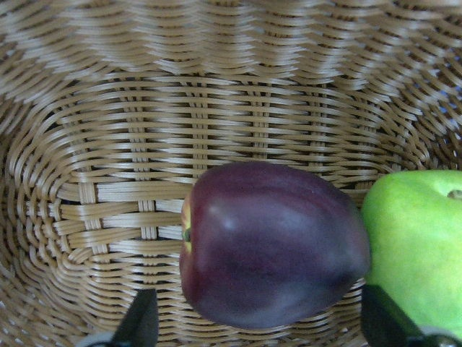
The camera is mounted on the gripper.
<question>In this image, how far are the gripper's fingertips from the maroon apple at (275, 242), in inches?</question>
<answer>About 1.6 inches</answer>
